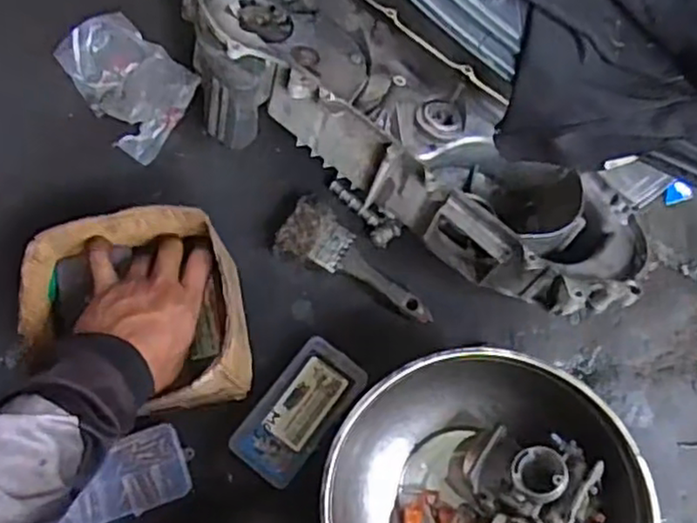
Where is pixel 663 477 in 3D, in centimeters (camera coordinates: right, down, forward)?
(28.6, 19.6, 62.5)

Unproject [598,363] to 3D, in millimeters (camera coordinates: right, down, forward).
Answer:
(237, 96, 651)

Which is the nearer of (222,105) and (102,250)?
(102,250)

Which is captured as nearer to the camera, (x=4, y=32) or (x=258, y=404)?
(x=258, y=404)

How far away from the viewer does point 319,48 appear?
69.0cm

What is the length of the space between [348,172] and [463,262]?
0.438 ft

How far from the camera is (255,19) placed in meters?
0.670

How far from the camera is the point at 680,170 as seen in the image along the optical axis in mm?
425

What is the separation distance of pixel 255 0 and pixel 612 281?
441 mm

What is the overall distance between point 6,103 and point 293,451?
435 mm

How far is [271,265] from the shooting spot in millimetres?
659

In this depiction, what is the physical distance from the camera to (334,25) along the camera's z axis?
2.276 ft

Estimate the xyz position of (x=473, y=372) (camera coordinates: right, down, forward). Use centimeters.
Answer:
(11.2, 9.9, 61.4)

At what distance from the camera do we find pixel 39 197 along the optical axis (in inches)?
25.67

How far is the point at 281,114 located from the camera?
633 millimetres

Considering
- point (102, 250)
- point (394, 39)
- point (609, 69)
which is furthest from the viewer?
point (394, 39)

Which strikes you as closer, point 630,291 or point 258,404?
point 630,291

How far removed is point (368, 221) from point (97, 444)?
319 mm

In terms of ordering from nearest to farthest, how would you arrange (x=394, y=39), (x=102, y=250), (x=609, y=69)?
(x=609, y=69) → (x=102, y=250) → (x=394, y=39)

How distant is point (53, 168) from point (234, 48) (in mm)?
225

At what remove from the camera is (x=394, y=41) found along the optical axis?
26.58 inches

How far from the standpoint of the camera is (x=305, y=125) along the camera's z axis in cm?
62.3

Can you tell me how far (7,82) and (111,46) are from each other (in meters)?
0.107
